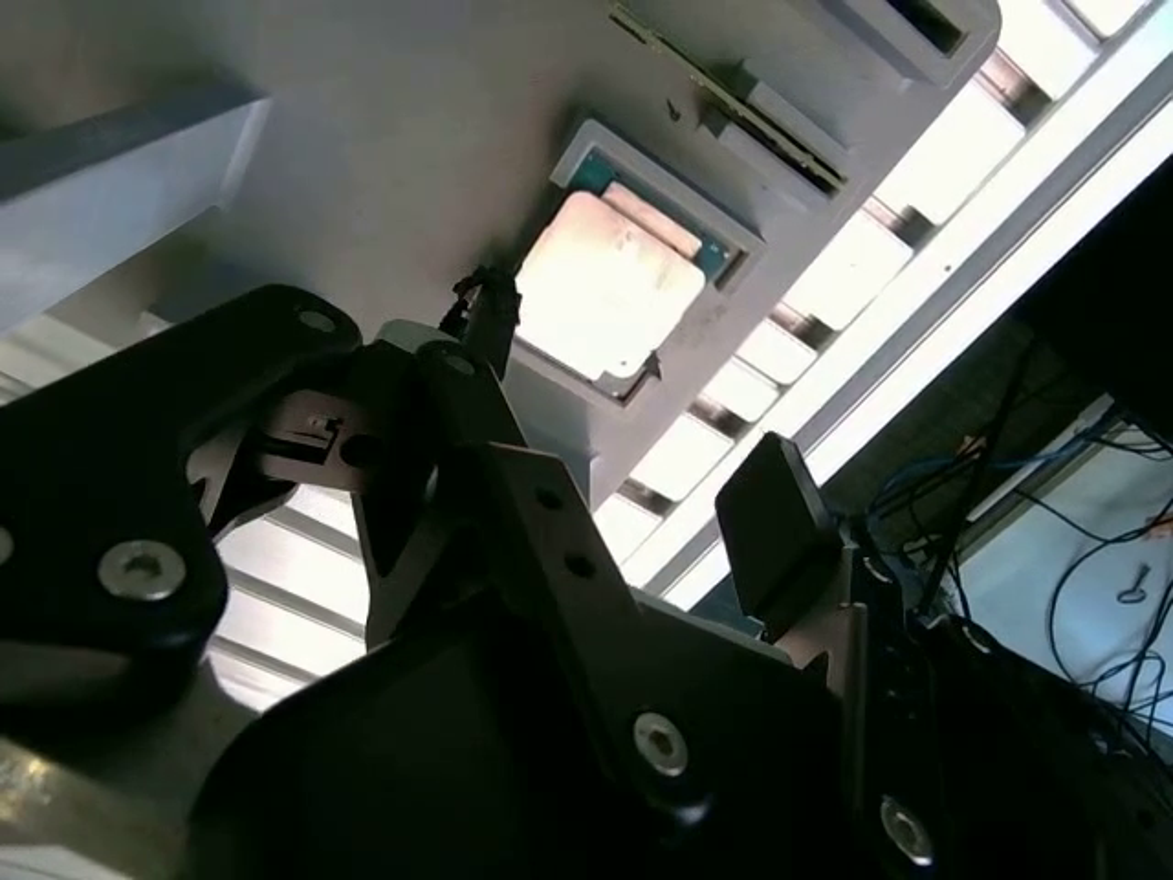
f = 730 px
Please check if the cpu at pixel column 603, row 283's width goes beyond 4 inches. no
